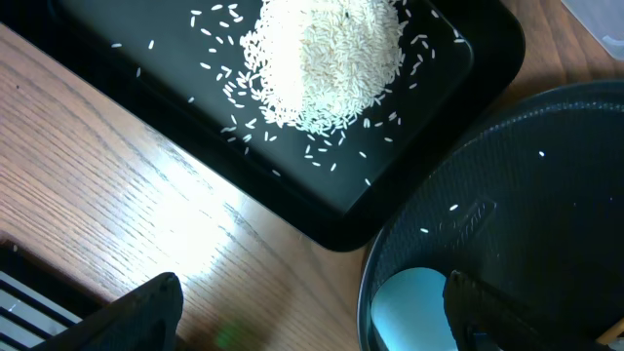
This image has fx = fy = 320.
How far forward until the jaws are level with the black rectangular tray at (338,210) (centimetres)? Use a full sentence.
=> Counting only the direction the gripper points, the black rectangular tray at (338,210) is ahead of the jaw tips by 14.3 cm.
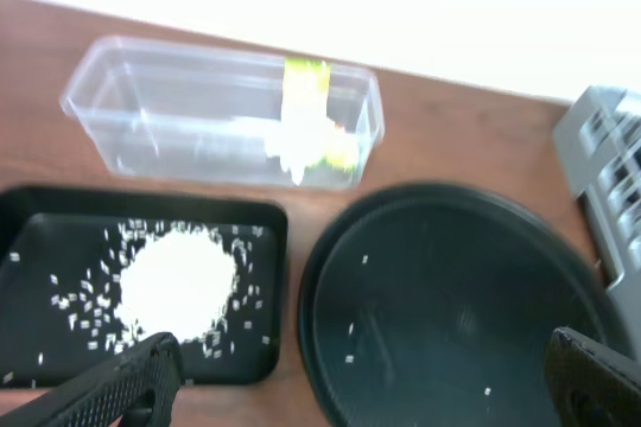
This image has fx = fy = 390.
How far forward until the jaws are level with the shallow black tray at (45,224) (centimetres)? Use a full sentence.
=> Counting only the direction the gripper points, the shallow black tray at (45,224) is ahead of the jaw tips by 27.0 cm.
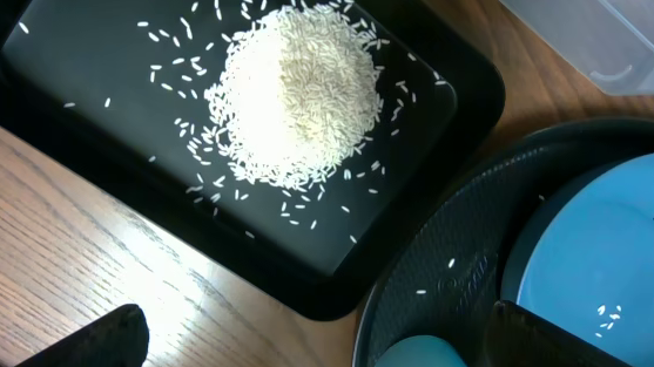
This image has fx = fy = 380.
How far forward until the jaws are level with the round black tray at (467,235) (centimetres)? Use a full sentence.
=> Counting only the direction the gripper points, the round black tray at (467,235) is ahead of the jaw tips by 16.2 cm.
